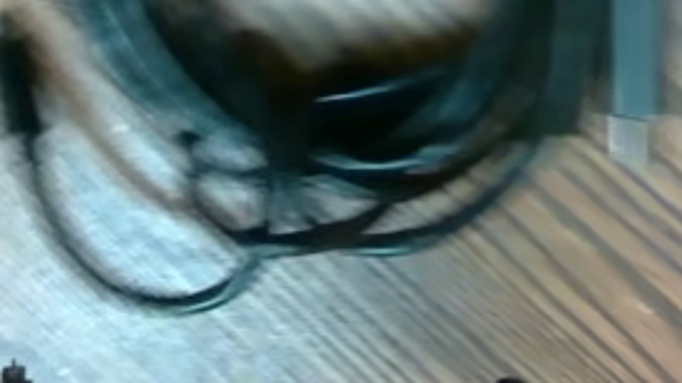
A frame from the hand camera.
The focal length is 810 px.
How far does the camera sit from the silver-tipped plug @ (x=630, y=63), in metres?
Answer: 0.158 metres
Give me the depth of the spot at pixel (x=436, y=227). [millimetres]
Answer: 179 millimetres
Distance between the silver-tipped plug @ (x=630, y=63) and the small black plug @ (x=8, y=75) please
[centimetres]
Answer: 13.7 centimetres
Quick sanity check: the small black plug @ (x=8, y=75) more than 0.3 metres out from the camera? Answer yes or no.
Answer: no
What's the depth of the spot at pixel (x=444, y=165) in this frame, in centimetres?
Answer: 17.3 centimetres
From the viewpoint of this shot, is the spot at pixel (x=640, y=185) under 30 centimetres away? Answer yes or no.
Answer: yes
